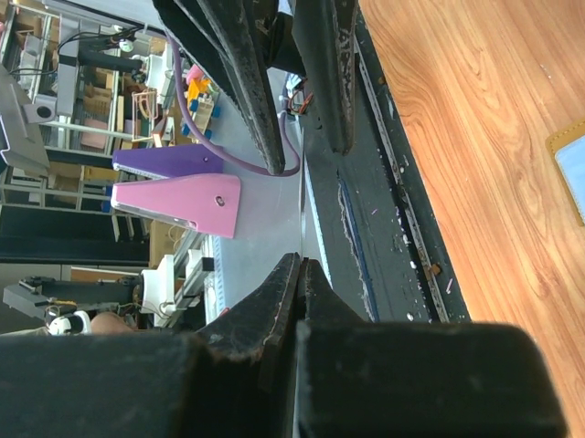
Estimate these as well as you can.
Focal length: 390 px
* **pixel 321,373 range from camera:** 3.1 cm
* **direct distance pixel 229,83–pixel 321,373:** 12.9 cm
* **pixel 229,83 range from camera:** 14.3 cm
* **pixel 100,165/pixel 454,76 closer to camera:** pixel 454,76
